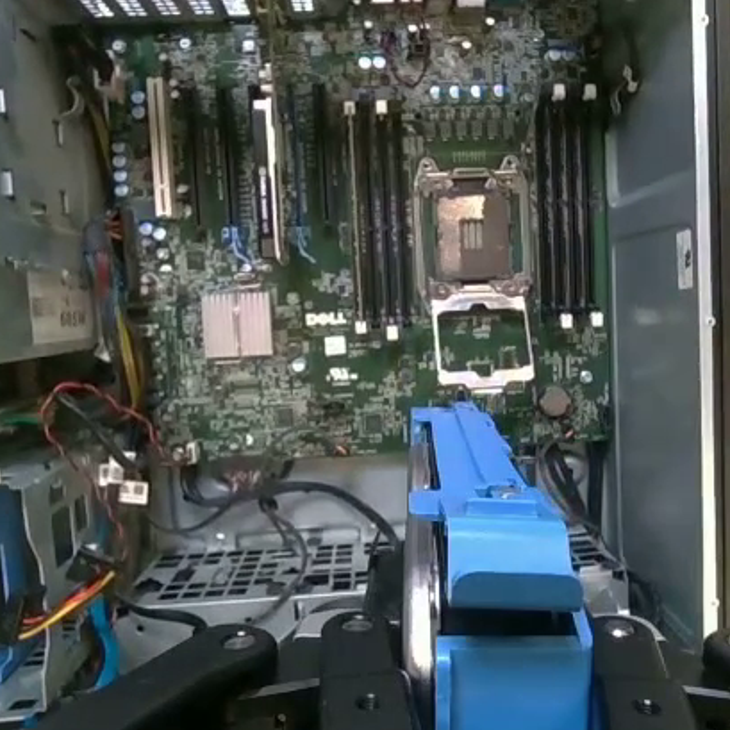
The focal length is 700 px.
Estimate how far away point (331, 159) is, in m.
0.452
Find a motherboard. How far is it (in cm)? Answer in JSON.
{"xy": [359, 195], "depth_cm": 45.5}
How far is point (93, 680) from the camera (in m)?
0.373
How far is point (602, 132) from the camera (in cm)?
46.4
